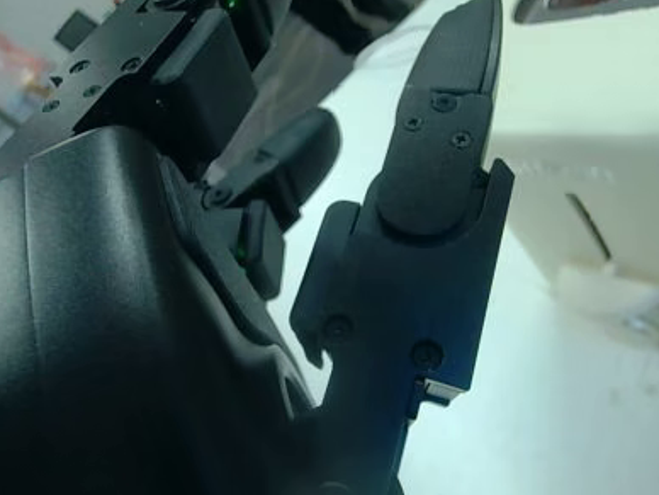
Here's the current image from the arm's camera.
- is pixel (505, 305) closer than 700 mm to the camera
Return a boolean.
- true
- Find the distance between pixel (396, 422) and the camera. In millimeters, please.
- 69 mm
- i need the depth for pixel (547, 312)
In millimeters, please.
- 292 mm
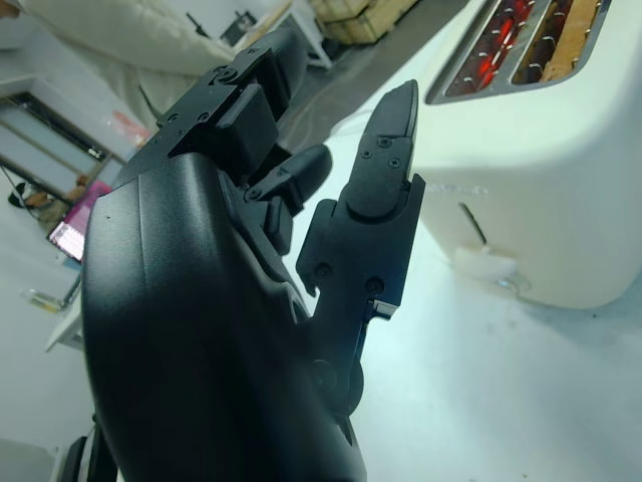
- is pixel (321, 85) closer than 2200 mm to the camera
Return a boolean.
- false
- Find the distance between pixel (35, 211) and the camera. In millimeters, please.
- 2017 mm
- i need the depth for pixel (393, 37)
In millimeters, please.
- 2514 mm
